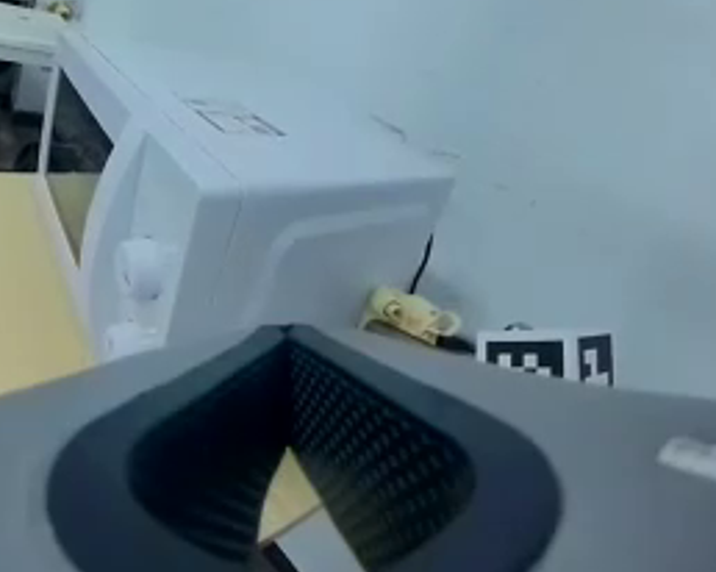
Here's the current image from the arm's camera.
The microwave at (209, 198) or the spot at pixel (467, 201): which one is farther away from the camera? The spot at pixel (467, 201).
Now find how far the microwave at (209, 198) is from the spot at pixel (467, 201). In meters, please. ~0.421 meters.
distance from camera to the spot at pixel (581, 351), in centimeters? ~27.0 centimeters.
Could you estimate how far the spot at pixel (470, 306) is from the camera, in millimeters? ~588 millimeters.
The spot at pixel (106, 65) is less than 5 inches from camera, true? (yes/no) No.
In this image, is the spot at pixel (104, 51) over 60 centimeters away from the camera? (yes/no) No.
